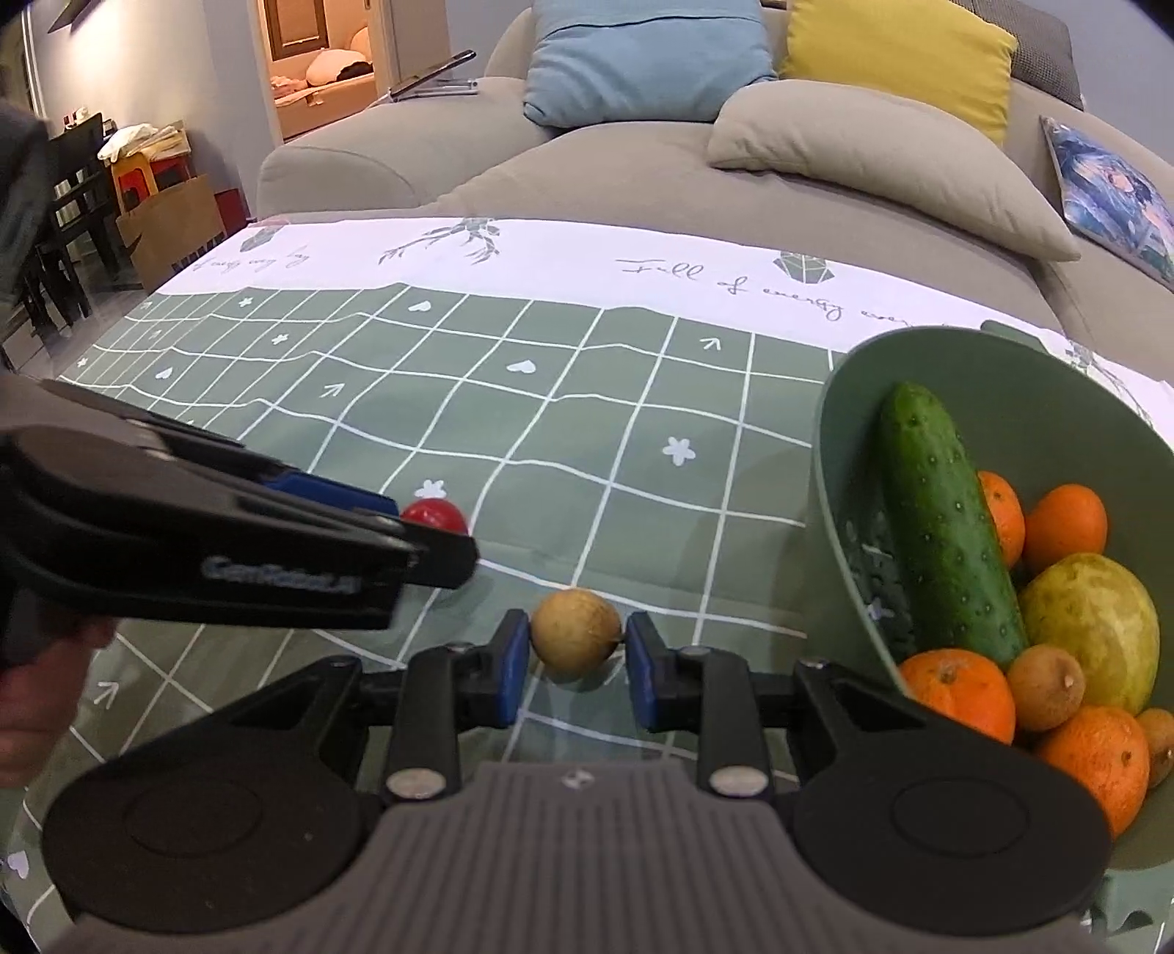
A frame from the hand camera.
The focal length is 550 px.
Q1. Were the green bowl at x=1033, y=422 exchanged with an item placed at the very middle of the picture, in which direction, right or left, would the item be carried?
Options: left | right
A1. right

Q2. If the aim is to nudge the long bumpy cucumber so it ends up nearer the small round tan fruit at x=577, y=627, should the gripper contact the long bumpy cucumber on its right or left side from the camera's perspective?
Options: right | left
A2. right

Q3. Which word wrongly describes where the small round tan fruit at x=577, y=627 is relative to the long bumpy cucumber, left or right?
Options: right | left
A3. right

